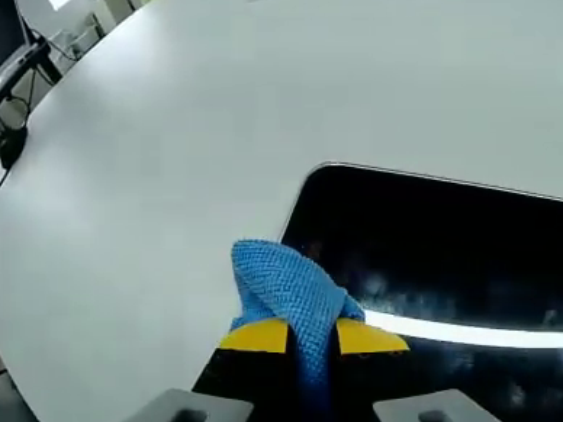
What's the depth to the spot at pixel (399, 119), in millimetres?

Approximately 196 millimetres.

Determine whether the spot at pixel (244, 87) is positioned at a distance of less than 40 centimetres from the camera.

Yes.

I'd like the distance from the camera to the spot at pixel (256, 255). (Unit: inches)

Approximately 4.7 inches.

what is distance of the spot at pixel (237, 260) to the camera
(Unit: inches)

Approximately 4.9 inches.

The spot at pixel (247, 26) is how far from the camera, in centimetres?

Approximately 35.0 centimetres.

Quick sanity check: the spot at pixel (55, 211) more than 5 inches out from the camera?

Yes.

